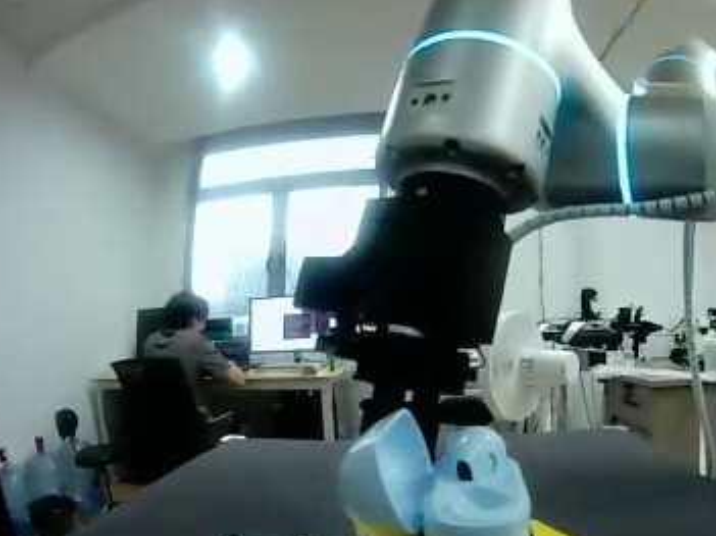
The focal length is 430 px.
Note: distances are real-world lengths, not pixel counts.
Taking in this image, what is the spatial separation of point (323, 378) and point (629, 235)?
84.60 inches

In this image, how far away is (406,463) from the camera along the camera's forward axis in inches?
3.71

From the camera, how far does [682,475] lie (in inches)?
13.01

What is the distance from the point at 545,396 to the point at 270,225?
253.6cm

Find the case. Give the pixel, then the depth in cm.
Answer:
(462, 500), 8.1 cm

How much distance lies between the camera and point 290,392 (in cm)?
218.5

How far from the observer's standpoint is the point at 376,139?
312.2cm

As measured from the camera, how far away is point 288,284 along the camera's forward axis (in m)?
3.094

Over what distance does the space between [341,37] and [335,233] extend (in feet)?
4.545

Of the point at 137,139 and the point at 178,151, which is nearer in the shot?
the point at 137,139

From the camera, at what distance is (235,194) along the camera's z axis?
3.308 meters

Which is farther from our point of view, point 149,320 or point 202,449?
point 149,320

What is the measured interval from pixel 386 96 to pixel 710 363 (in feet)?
7.979

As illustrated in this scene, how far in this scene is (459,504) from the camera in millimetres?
80

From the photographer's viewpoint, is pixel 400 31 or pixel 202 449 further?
pixel 400 31

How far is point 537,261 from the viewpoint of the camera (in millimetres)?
2601

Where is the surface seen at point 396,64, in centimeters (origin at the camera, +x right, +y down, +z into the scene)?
(15.1, -122.1, 235.9)

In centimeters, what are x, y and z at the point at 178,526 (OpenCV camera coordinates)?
(-18.9, 22.4, 33.1)
